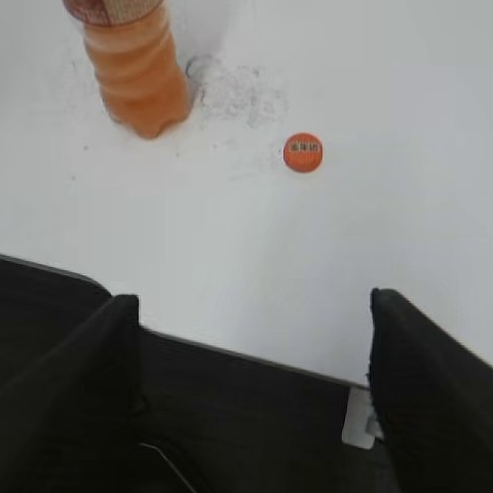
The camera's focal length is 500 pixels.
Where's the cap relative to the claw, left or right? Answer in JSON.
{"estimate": "right"}
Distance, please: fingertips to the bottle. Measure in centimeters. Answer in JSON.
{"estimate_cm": 24.8}
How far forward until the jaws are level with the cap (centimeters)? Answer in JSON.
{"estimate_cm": 25.3}
